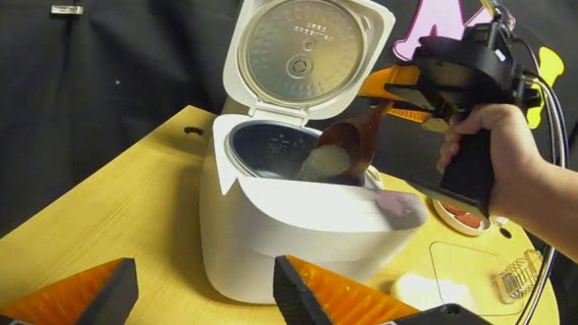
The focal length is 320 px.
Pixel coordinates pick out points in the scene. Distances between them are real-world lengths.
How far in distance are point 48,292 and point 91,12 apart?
896mm

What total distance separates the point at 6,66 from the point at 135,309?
2.276ft

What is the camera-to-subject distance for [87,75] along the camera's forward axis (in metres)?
0.738

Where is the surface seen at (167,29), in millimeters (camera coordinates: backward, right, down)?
(-755, -327, -422)

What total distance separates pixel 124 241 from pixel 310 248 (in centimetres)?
24.8

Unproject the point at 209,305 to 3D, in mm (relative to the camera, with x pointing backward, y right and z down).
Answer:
(-333, -81, 198)

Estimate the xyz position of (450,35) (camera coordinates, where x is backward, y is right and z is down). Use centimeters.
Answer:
(-76.1, 50.2, -37.7)

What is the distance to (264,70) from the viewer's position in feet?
1.520

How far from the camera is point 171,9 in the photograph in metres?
0.721

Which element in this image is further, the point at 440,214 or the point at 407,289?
the point at 440,214

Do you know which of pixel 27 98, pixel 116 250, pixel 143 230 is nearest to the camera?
pixel 116 250

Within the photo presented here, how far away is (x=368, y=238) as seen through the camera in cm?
28.6

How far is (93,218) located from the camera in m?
0.364

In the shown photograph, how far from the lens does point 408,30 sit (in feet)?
2.515

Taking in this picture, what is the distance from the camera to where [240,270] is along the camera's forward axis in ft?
0.956

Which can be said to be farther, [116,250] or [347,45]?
[347,45]

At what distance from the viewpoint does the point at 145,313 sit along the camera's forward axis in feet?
0.930

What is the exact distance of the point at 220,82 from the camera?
2.789ft

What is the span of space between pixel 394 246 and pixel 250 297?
6.47 inches

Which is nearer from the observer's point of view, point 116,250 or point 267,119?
point 116,250

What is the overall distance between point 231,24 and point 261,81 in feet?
1.380

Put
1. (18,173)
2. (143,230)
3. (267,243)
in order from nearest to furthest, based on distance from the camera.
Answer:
(267,243) → (143,230) → (18,173)

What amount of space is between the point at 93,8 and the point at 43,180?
25.77 inches
